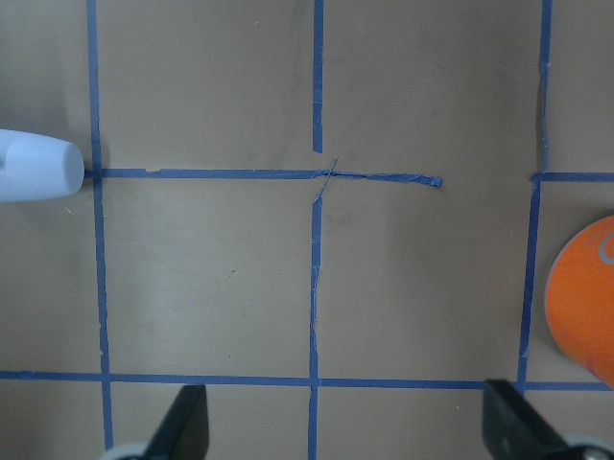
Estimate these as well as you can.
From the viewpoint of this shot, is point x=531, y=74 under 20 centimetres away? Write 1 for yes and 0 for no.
0
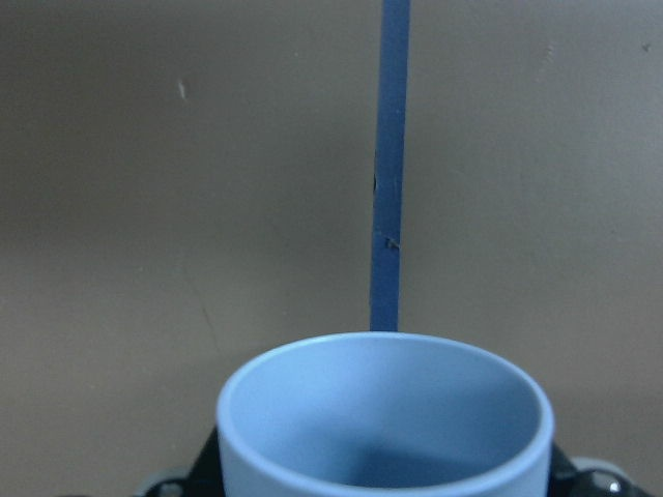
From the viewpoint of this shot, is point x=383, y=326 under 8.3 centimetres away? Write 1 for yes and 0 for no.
0
